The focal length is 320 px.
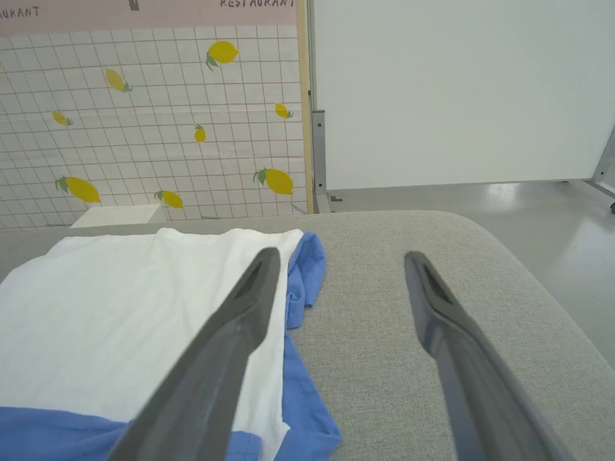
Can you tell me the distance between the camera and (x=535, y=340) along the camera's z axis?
299 millimetres

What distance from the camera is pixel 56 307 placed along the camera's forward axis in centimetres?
34.5

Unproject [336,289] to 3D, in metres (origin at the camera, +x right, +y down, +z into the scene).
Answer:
(0.032, 0.067, 0.352)

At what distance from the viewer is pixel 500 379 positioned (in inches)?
2.35

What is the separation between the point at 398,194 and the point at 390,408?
1165mm

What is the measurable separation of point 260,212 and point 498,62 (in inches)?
35.88

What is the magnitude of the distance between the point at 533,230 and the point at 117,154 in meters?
1.372

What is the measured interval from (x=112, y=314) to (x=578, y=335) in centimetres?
48.4

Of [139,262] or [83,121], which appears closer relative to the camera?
[139,262]

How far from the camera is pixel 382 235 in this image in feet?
1.470

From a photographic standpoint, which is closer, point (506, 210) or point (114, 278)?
point (114, 278)

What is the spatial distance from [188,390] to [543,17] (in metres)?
1.314

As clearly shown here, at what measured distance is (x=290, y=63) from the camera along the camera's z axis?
81.1 cm

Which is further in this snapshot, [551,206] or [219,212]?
[551,206]

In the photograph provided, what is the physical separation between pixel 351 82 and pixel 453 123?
39.1 cm

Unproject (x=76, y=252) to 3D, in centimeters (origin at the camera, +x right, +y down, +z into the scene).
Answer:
(-30.2, 2.9, 42.7)

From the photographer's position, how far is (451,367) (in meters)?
0.070

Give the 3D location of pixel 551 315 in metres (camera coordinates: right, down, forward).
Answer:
(0.273, 0.095, 0.330)

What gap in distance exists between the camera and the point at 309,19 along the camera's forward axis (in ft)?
2.774

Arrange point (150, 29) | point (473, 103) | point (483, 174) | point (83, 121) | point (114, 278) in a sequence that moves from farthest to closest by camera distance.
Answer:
point (483, 174) → point (473, 103) → point (83, 121) → point (150, 29) → point (114, 278)

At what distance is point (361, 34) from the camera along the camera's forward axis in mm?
913

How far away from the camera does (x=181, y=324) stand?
1.028 ft

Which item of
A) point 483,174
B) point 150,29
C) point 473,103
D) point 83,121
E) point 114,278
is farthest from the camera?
point 483,174
